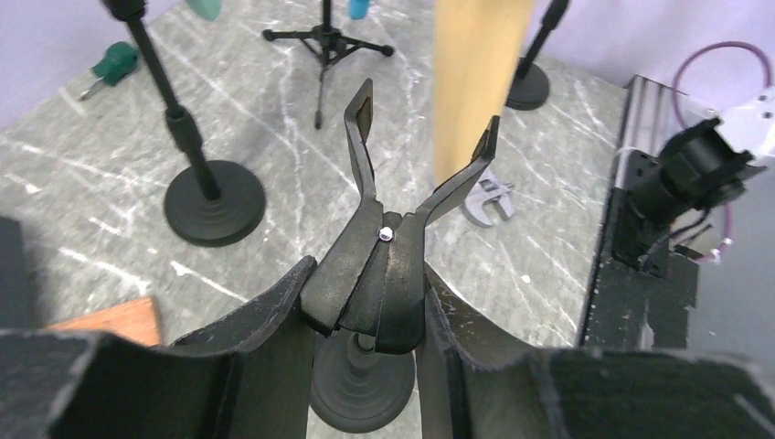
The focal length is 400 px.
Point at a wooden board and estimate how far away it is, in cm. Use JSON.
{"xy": [130, 319], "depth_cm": 36.9}
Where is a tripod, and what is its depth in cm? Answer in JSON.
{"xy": [323, 32], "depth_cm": 51.7}
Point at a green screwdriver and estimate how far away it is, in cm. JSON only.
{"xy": [120, 61], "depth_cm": 50.2}
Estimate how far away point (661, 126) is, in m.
0.627
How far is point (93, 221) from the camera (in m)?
0.423
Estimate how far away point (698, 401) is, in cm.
3.1
